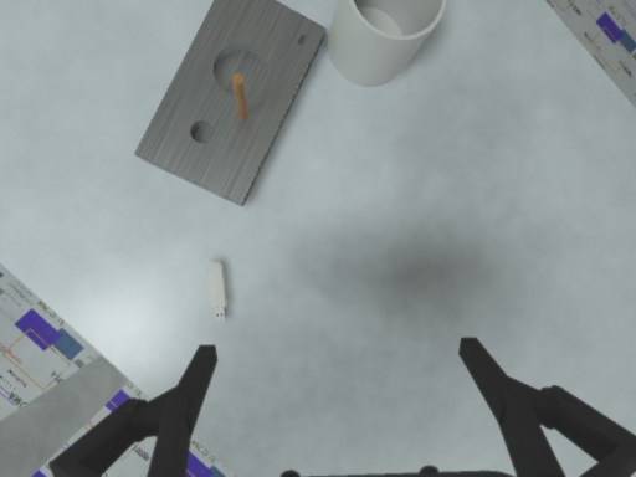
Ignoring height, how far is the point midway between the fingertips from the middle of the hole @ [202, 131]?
16.0cm
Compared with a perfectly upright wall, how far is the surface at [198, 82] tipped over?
90°
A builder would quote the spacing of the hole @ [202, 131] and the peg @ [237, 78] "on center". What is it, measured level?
3.5cm
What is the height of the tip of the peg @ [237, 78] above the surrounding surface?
6.5cm
